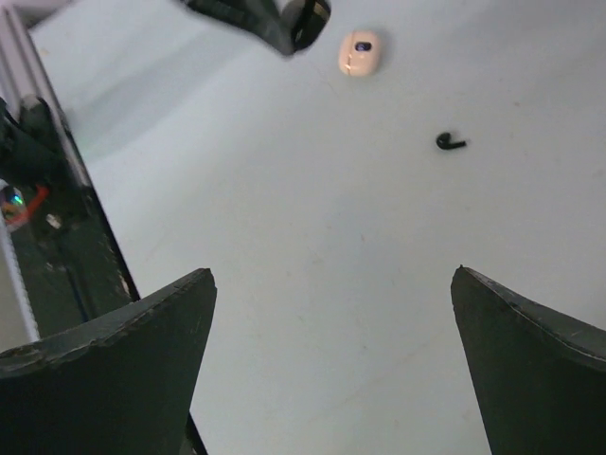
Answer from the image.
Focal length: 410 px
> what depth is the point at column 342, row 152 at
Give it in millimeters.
approx. 445 mm
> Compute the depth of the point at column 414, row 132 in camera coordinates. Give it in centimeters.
approx. 42.8 cm
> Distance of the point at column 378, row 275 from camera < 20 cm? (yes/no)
no
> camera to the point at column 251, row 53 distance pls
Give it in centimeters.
approx. 51.5 cm
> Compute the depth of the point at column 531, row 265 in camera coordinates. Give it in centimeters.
approx. 36.1 cm
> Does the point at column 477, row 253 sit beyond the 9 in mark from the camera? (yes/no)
yes
